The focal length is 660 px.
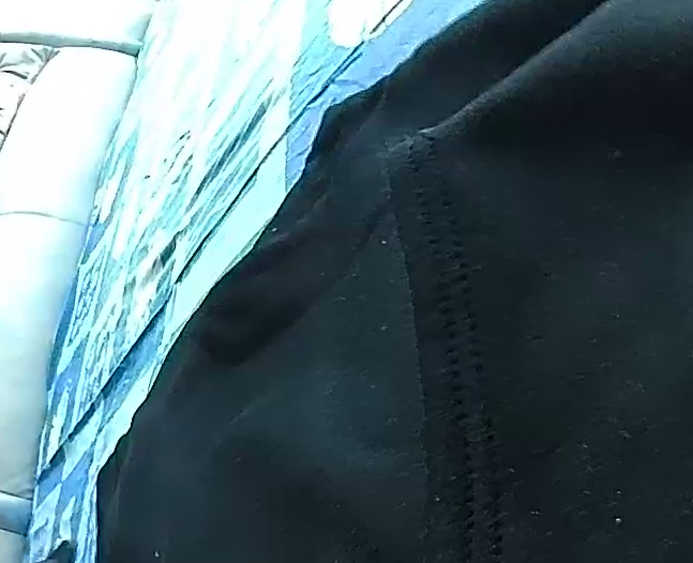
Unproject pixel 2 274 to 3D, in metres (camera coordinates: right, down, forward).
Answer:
(-0.685, -0.046, 1.199)

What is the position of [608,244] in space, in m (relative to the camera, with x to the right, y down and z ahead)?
(0.053, -0.010, 0.127)

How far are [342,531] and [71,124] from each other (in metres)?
1.507

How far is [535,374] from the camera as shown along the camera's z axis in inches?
5.02

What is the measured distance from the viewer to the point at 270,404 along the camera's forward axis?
226mm

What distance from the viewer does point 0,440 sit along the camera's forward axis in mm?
1024

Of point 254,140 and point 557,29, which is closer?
point 557,29

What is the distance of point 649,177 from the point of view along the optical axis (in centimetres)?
12.4

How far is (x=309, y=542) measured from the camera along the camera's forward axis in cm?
17.5

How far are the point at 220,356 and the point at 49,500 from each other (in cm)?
78.4

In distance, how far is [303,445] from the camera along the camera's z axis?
0.194 m

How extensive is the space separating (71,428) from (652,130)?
2.876ft

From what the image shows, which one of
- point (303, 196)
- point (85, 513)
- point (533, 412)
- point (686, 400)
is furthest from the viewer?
point (85, 513)

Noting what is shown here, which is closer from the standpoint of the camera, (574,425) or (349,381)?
(574,425)

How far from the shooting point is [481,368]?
5.32 inches

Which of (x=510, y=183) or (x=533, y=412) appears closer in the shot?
(x=533, y=412)

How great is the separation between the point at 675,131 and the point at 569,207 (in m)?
0.029

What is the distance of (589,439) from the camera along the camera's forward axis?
11.4 centimetres

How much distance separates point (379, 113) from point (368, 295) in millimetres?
74

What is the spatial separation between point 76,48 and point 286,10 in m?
1.335

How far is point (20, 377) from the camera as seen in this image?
3.618ft

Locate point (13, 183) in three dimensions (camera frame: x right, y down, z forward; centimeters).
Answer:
(-72.7, -25.4, 132.6)

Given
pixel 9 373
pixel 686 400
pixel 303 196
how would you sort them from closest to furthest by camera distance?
pixel 686 400, pixel 303 196, pixel 9 373
